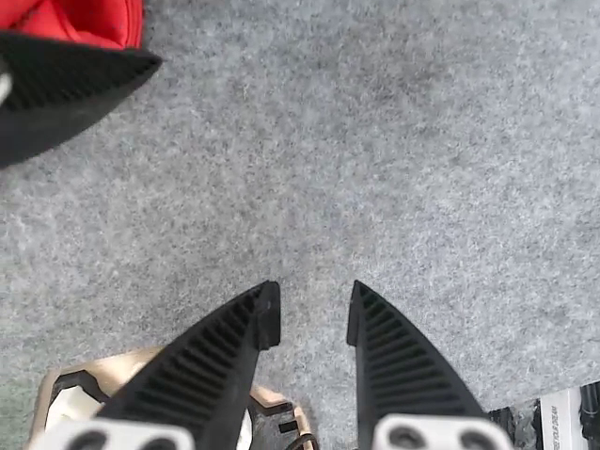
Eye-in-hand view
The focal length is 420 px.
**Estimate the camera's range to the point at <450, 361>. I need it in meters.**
0.242 metres.

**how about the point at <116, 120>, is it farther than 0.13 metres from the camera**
Yes.

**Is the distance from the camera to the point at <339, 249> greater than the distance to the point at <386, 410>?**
Yes.

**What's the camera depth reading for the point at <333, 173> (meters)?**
0.208 metres.

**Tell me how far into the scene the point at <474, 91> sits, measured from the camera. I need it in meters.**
0.206 metres.

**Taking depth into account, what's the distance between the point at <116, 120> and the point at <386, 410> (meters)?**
0.170 metres.

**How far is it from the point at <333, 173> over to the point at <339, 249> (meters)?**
0.040 metres.

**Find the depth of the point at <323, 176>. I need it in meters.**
0.208 metres.

